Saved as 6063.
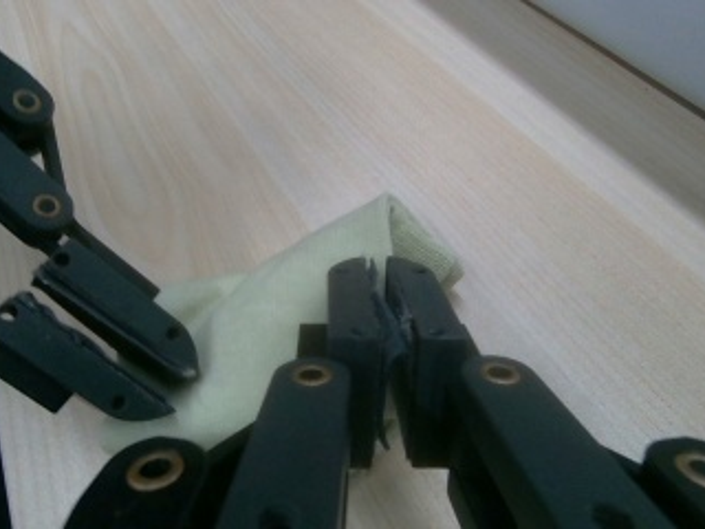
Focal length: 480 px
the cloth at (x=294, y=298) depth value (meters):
0.095
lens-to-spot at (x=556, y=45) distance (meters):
0.189
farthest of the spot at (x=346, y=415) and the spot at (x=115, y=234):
spot at (x=115, y=234)
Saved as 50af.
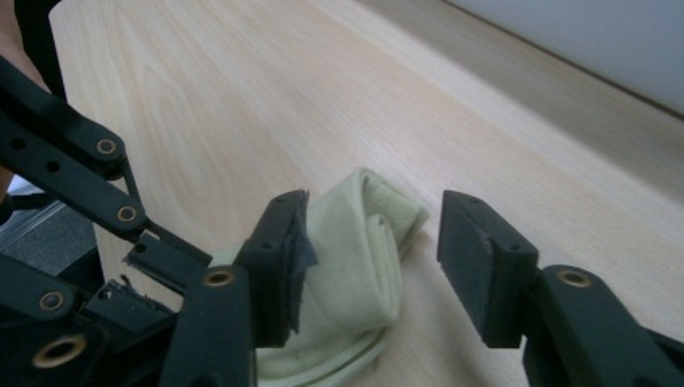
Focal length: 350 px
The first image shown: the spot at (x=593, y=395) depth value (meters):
0.124
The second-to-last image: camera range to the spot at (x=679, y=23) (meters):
0.147
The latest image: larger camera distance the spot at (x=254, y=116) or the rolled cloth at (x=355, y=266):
spot at (x=254, y=116)
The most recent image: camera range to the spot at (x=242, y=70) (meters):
0.232
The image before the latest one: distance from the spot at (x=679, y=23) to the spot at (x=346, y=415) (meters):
0.160
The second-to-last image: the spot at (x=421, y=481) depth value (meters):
0.119
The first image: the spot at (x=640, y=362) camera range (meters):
0.127
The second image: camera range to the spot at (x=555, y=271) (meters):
0.068
